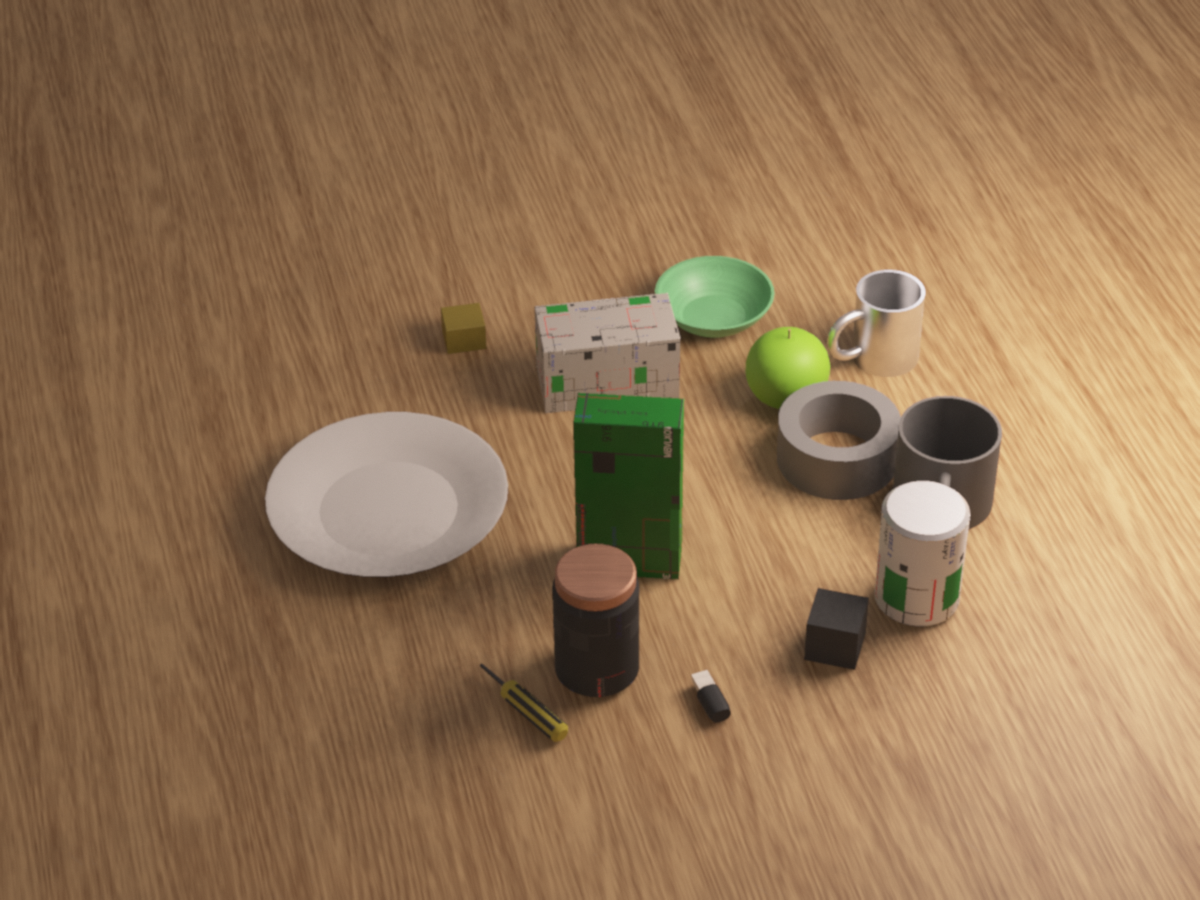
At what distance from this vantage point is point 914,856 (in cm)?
192.5

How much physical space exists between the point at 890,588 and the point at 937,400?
0.21m

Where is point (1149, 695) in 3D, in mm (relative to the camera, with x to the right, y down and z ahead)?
(462, 206, 2050)

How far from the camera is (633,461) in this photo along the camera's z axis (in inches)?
81.48

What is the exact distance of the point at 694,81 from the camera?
2.75 meters

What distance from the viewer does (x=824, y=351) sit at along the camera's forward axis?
2.30 meters

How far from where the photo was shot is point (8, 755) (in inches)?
79.35

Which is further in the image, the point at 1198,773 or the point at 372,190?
the point at 372,190

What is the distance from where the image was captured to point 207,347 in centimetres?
241.0

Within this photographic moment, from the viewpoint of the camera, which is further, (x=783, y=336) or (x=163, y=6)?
(x=163, y=6)

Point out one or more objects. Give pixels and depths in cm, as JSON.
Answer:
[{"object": "screwdriver", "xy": [531, 708], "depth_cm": 202.4}, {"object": "plate", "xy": [386, 494], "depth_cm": 224.1}]

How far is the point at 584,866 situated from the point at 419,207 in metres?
0.90

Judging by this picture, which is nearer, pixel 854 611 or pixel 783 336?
pixel 854 611

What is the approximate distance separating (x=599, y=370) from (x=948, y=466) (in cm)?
35.6

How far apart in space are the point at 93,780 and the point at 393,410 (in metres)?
0.51

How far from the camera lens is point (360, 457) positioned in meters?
2.27

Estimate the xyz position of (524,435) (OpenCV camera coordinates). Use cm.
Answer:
(-7.1, -1.4, 230.6)

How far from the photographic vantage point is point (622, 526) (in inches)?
83.52
